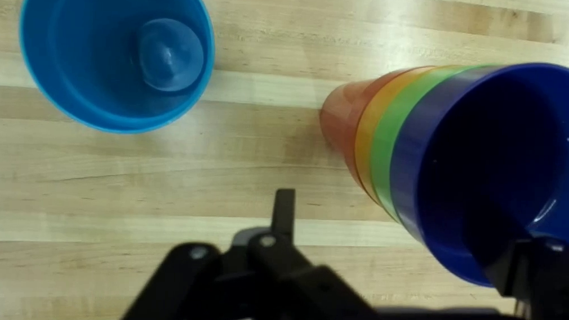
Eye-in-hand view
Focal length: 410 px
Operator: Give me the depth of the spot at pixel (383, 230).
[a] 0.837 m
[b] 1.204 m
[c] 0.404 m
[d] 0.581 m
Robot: c
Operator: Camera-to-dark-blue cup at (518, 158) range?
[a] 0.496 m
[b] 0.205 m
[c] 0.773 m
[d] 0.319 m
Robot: b
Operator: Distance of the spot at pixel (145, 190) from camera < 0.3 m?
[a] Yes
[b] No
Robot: b
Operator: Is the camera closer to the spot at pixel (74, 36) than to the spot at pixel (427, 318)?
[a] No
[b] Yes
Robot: a
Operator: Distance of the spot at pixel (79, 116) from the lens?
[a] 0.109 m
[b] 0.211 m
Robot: b
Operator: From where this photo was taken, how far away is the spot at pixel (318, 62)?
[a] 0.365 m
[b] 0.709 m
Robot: a
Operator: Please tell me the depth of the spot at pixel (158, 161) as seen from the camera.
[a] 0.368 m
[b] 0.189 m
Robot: a
